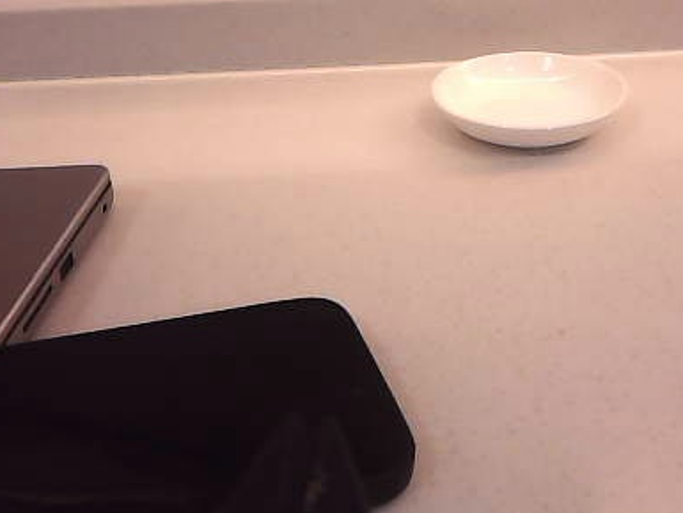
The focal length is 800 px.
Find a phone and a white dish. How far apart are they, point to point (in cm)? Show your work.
Phone: at (103, 428), depth ~ 23.2 cm
White dish: at (529, 96), depth ~ 44.2 cm
Gap in the image plane ~ 19.1 cm
Depth gap = 44.2 - 23.2 = 21.0 cm
Distance = sqrt(gap in the image plane**2 + depth gap**2) = sqrt(19.1**2 + 21.0**2) = 28.4 cm
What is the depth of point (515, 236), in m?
0.329
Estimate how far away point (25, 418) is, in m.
0.235
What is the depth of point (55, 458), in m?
0.223
